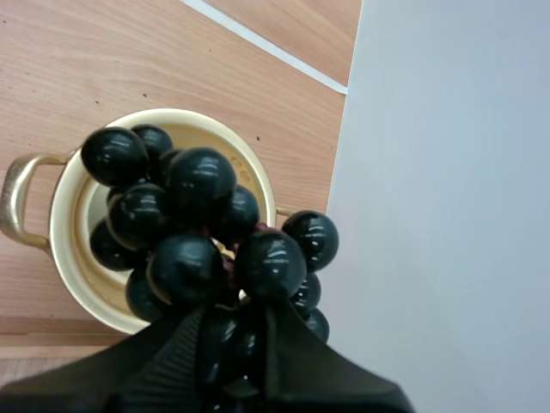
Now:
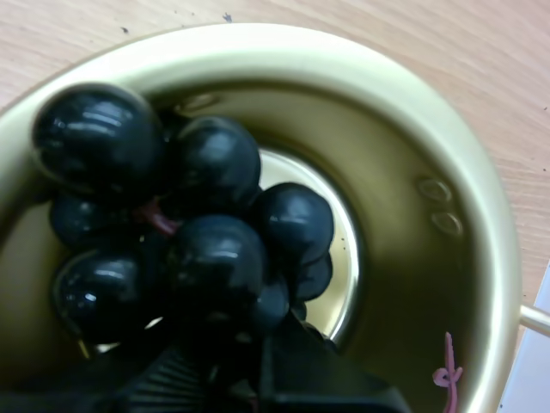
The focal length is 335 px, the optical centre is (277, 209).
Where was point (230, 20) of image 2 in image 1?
[146, 96]
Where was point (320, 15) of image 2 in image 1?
[188, 92]
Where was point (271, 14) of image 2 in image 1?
[164, 92]
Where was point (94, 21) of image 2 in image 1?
[82, 98]
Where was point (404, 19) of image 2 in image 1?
[229, 92]
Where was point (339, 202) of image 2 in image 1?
hidden
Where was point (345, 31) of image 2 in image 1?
[201, 99]
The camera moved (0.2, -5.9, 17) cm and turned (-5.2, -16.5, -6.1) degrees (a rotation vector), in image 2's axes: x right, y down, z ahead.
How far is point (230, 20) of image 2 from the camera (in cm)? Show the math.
Same point in image 1: (146, 96)
Lens distortion: small
With the camera's turn undone = (146, 96) rotated by (5.2, 16.5, 6.1) degrees = (259, 61)
Parallax in y = 61 − 20 = 41 px
Pixels from centre = 61 − 209 = -148 px
Depth = (focal length × move down − pixels from centre × move ahead) / parallax = (335 × (-5.9) − (-148) × 17) / 41 = (-1976.5 − (-2516)) / 41 = 539.5 / 41 = 13.2 cm
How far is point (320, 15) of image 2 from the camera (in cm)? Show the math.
Same point in image 1: (188, 92)
Lens distortion: small
With the camera's turn undone = (188, 92) rotated by (5.2, 16.5, 6.1) degrees = (299, 57)
Parallax in y = 57 − 15 = 42 px
Pixels from centre = 57 − 209 = -152 px
Depth = (focal length × move down − pixels from centre × move ahead) / parallax = (335 × (-5.9) − (-152) × 17) / 42 = (-1976.5 − (-2584)) / 42 = 607.5 / 42 = 14.5 cm
